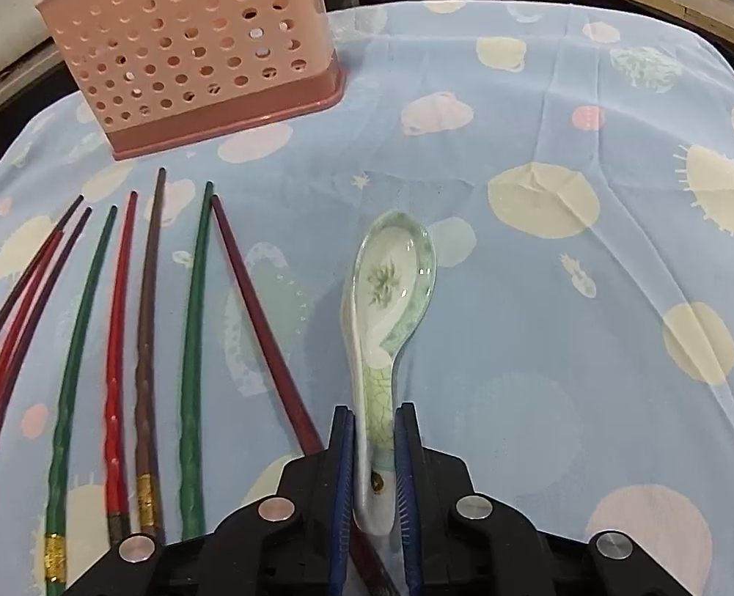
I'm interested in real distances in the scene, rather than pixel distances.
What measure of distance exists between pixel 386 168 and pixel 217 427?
0.15m

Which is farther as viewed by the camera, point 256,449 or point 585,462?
point 256,449

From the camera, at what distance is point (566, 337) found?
150 millimetres

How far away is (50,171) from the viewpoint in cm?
32.0

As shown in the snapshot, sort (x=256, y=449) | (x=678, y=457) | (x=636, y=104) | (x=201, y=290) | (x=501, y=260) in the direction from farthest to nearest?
(x=636, y=104)
(x=201, y=290)
(x=501, y=260)
(x=256, y=449)
(x=678, y=457)

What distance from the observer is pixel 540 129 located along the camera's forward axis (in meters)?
0.22

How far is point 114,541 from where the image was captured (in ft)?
0.42

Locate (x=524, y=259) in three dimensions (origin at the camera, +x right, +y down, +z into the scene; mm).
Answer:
(62, -15, 173)

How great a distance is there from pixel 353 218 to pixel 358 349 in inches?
3.10

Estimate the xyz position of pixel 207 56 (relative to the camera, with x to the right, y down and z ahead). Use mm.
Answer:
(-100, -150, 243)

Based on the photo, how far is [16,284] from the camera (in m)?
0.24

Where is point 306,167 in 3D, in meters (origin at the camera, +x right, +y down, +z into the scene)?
(-0.033, -0.070, 0.238)

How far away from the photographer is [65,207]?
27.9 cm

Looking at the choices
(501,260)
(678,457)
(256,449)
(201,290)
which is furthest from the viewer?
(201,290)

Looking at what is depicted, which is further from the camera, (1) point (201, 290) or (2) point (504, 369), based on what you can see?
(1) point (201, 290)

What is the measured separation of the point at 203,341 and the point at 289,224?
0.07 m

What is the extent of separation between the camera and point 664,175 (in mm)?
183

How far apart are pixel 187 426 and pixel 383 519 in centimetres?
7.9

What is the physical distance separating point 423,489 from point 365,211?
14.9 cm

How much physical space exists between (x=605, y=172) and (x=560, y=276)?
0.236 ft

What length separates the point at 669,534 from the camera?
10.2 centimetres

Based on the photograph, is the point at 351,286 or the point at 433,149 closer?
the point at 351,286

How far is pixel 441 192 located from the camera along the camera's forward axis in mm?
205
